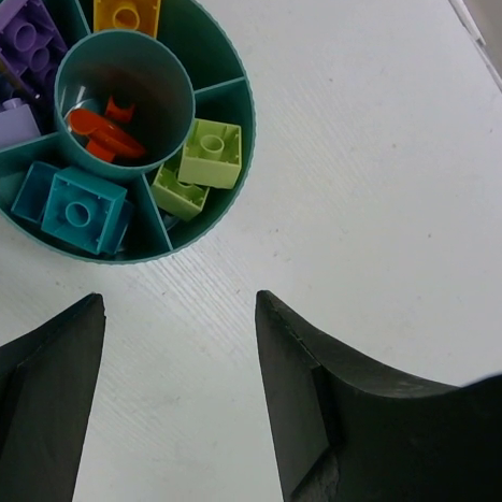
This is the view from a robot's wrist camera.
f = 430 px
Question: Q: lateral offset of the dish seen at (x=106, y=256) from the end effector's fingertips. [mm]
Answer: Looks like 39mm to the left.

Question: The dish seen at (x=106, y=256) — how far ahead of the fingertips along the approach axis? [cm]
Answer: 5.5cm or so.

